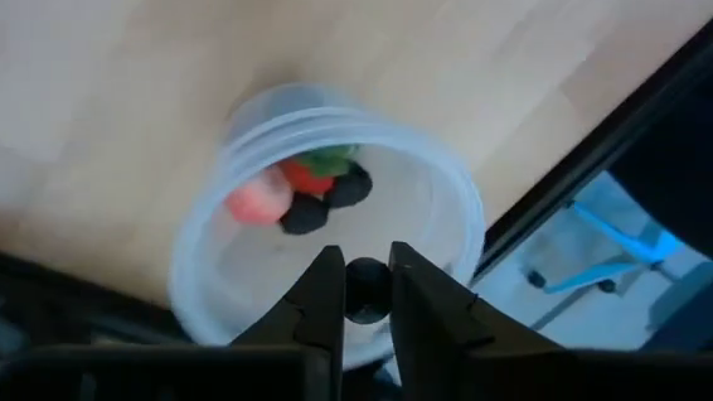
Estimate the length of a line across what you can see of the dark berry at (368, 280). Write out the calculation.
True span ≈ 1.5 cm
Endpoints: (368, 257), (368, 323)
Span in the image = 323 − 257 = 66 px
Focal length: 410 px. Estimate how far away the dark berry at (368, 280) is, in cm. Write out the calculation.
Distance = focal length × true span / span in the image = 410 × 1.5 / 66 = 9.3 cm
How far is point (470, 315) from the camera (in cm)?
6.6
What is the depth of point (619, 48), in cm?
21.8
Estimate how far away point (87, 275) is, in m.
0.221
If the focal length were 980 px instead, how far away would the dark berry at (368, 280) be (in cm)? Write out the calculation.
Distance = focal length × true span / span in the image = 980 × 1.5 / 66 = 22.3 cm
